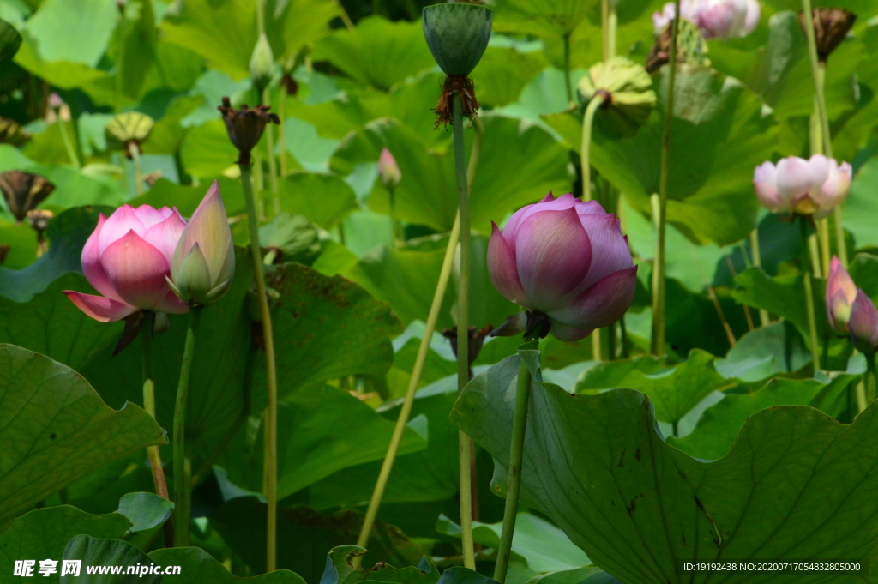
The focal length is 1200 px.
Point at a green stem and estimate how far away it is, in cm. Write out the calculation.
Position in the image: (462, 318)
Endpoints: (454, 93), (469, 568)
Size in pixels = sqrt((469 - 454)**2 + (568 - 93)**2) = 475 px
Actual size ~ 38.1 cm
Depth = focal length * actual size / size in pixels = 1200 * 38.1 / 475 = 96.3 cm
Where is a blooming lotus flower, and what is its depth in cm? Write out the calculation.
Position in the image: (562, 266)
Endpoints: (492, 224), (629, 304)
Size in pixels = sqrt((629 - 492)**2 + (304 - 224)**2) = 159 px
Actual size ~ 11.8 cm
Depth = focal length * actual size / size in pixels = 1200 * 11.8 / 159 = 89.1 cm
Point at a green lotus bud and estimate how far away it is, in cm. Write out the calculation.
Position in the image: (204, 254)
Endpoints: (195, 304), (215, 181)
Size in pixels = sqrt((215 - 195)**2 + (304 - 181)**2) = 125 px
Actual size ~ 10.1 cm
Depth = focal length * actual size / size in pixels = 1200 * 10.1 / 125 = 97.0 cm
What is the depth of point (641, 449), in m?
0.910
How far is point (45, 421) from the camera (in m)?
0.933
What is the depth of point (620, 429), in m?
0.904
